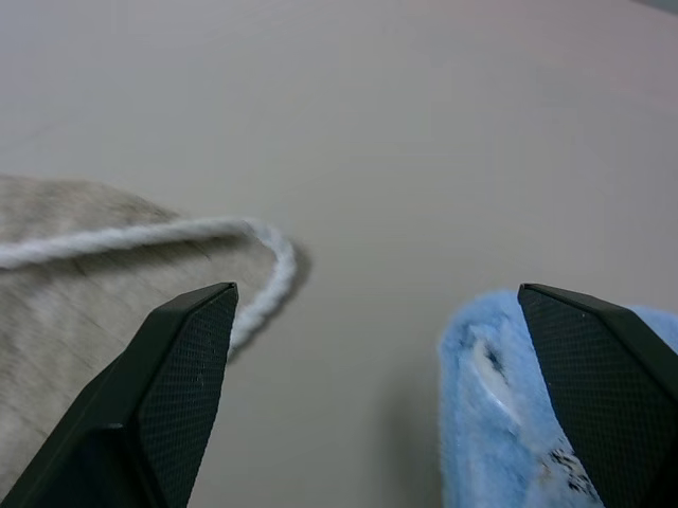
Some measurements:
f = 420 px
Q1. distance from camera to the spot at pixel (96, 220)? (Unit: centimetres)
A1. About 17.3 centimetres

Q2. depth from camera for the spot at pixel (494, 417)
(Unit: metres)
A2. About 0.121 metres

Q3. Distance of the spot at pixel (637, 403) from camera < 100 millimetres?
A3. Yes

